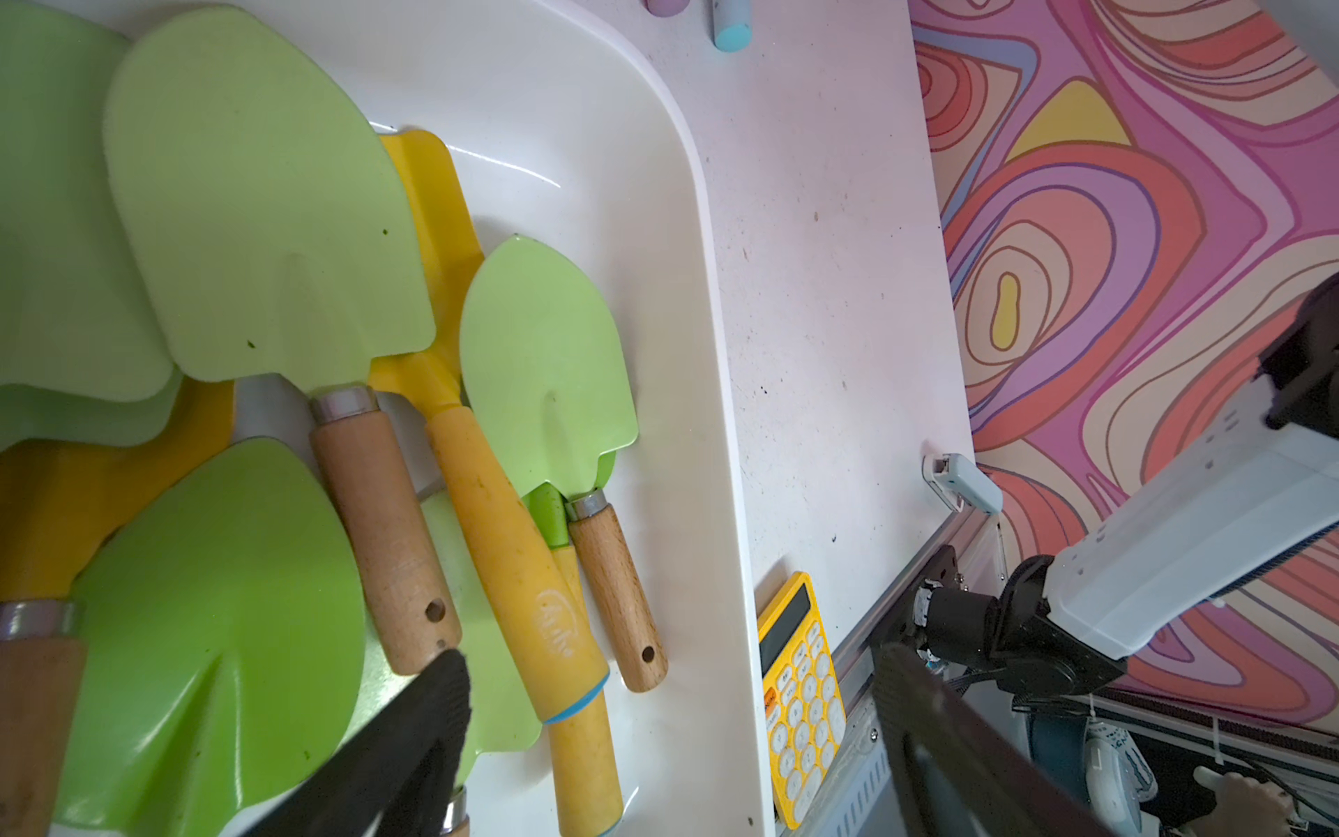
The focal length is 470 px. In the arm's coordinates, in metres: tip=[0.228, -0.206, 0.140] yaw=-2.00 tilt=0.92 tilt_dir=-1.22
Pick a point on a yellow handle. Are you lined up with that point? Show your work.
Yellow handle: at (546, 632)
Spot straight below the gripper: (525, 610)
Offset right in the image ≈ 0.005 m
Offset up in the image ≈ -0.006 m
Image right, in the arm's axes = (cos(yaw), sin(yaw)) = (cos(-2.00), sin(-2.00)) = (-0.416, -0.909)
Image up, in the arm's axes = (-sin(yaw), cos(yaw)) = (0.909, -0.416)
Move = offset right × image right + offset up × image up = 0.005 × (-0.416, -0.909) + (-0.006) × (0.909, -0.416) = (-0.008, -0.002) m
New position = tip + move = (0.228, -0.206) + (-0.008, -0.002) = (0.220, -0.208) m
Length of the move = √((-0.008)² + (-0.002)²) = 0.008 m
Lined up (within 0.02 m)? 0.008 < 0.02, so yes
